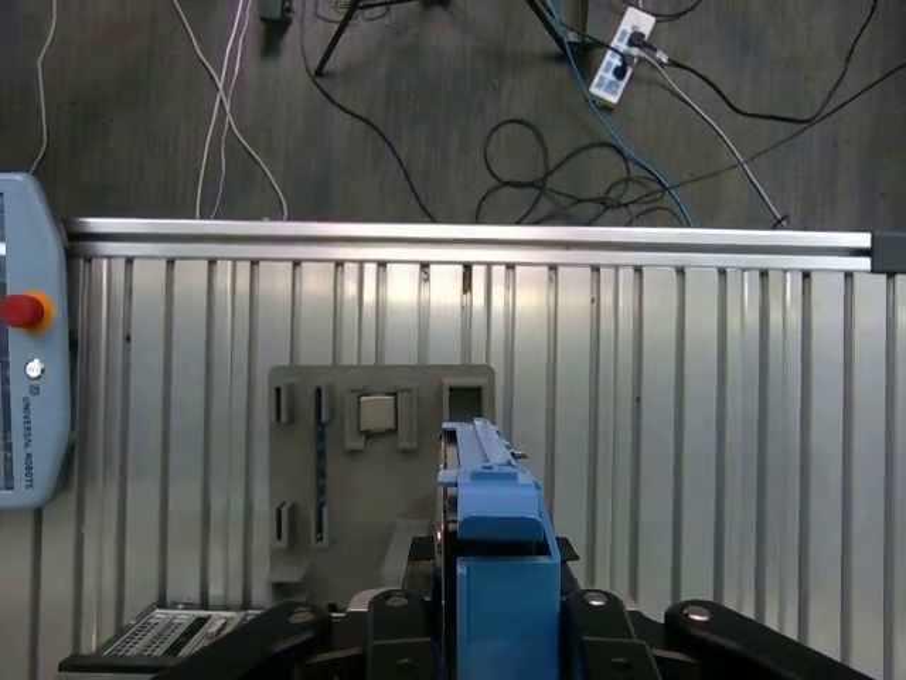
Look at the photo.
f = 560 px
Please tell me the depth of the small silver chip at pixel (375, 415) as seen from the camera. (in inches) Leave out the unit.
19.9
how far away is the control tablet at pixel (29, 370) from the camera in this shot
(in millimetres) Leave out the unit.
487
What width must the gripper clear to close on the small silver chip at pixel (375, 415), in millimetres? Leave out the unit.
33
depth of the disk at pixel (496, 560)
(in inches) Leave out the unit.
4.6
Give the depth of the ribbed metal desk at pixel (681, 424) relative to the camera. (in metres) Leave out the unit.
0.523
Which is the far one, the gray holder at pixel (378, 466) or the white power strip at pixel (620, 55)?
white power strip
